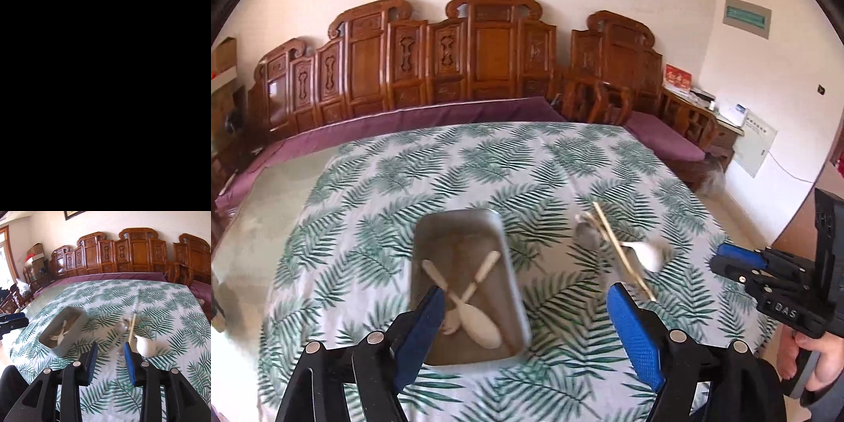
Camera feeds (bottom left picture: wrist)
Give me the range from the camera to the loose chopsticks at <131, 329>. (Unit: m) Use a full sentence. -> The estimated depth of the loose chopsticks at <131, 329> from the camera is 0.313 m.
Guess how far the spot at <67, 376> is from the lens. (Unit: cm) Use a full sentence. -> The camera is separated from the spot at <67, 376> by 5.8 cm.
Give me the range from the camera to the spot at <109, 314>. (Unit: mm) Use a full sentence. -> The z-distance from the camera to the spot at <109, 314> is 415 mm.
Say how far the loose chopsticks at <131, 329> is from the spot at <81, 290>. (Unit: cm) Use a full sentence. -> The actual distance between the loose chopsticks at <131, 329> and the spot at <81, 290> is close to 50.5 cm.
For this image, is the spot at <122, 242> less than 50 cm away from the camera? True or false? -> false
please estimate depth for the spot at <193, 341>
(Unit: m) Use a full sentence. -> Measured from the camera, the spot at <193, 341> is 0.229 m away.
